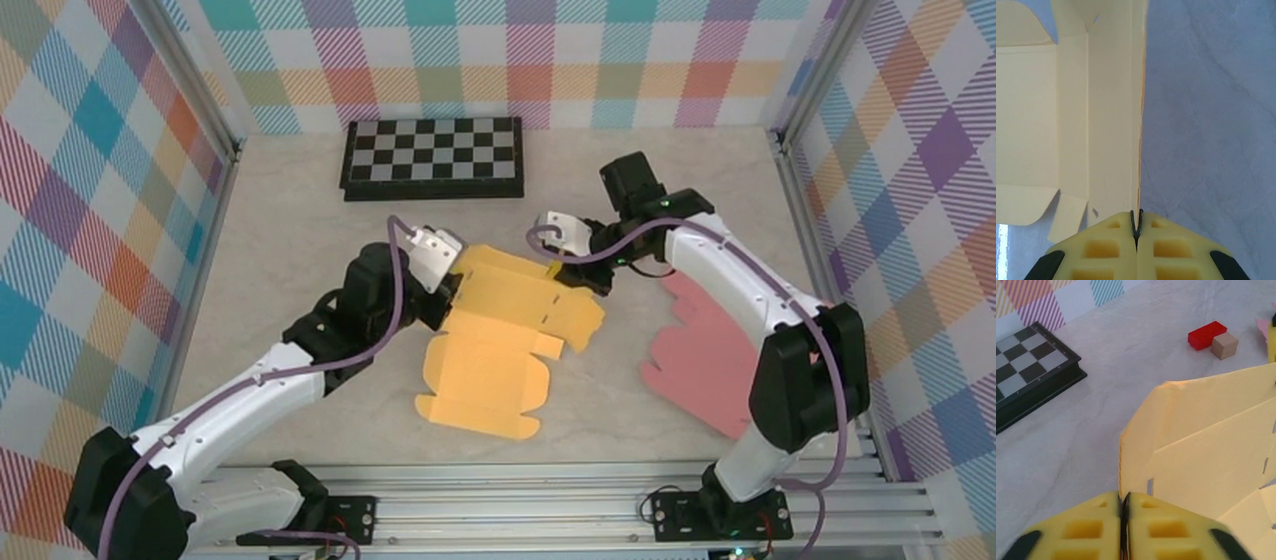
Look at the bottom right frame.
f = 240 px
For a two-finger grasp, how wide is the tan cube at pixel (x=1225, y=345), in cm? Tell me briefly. Around 4.6 centimetres, I'd say.
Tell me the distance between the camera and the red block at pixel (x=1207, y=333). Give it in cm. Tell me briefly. It's about 42.7 centimetres away.
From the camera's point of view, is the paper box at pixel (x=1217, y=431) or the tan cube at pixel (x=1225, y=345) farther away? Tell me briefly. I'd go with the tan cube.
